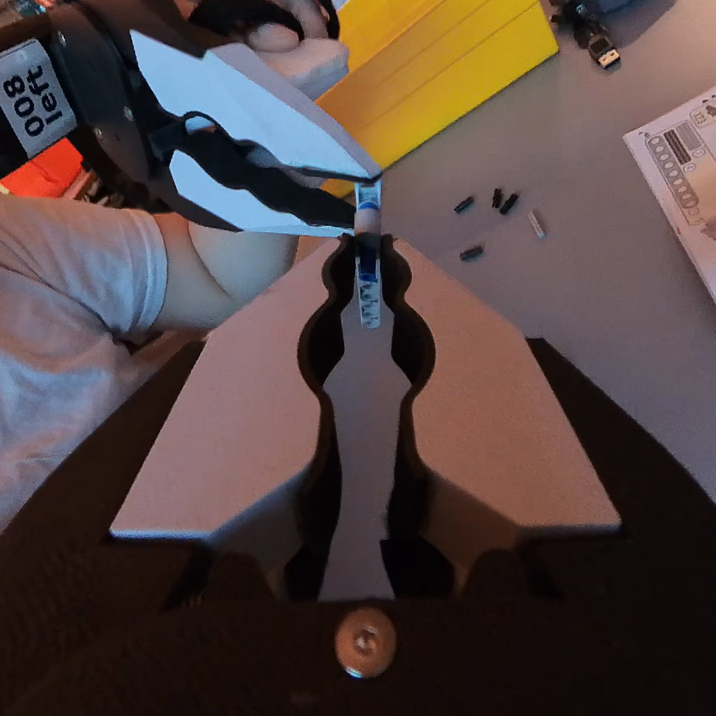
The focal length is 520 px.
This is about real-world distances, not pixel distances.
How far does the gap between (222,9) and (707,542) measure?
0.638 ft

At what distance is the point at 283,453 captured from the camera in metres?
0.077

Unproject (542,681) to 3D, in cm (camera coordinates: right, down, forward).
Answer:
(1.7, 2.9, 5.2)

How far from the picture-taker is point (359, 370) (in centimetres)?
38.4

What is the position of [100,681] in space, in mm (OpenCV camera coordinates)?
(-24, 29, 53)

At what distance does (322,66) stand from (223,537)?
15.4 cm

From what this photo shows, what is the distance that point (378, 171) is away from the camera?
0.470ft

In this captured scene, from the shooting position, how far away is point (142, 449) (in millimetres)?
78

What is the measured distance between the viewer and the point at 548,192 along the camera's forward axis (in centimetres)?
33.8

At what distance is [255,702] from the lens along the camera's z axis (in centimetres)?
5.2

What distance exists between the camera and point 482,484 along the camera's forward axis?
72 mm

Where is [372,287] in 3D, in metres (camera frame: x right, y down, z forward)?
(0.004, -0.022, 0.153)

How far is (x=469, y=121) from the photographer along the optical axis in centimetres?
44.7

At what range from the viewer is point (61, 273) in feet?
1.265
